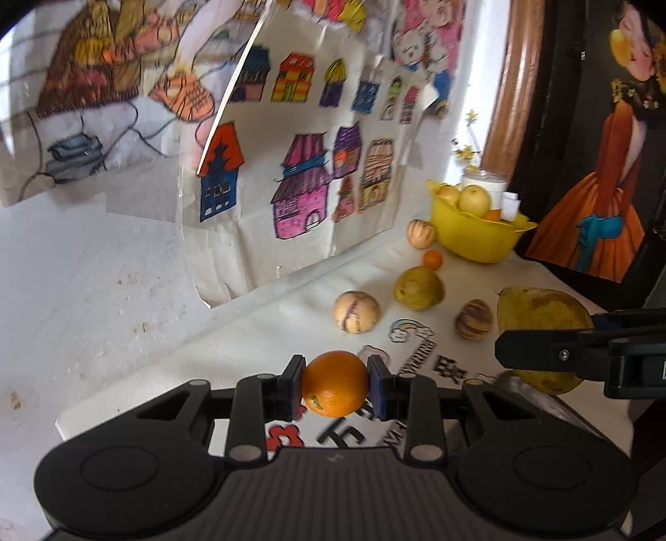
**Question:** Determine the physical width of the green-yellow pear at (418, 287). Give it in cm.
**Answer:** 6.1 centimeters

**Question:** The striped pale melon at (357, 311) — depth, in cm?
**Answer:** 31.4 centimeters

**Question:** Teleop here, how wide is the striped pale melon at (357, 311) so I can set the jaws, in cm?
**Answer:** 5.2 centimeters

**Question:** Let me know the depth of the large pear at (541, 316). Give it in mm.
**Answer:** 128 millimeters

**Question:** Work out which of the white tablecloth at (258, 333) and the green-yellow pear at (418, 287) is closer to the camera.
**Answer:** the white tablecloth

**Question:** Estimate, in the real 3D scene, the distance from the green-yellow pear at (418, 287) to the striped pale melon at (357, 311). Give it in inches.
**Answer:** 3.6 inches

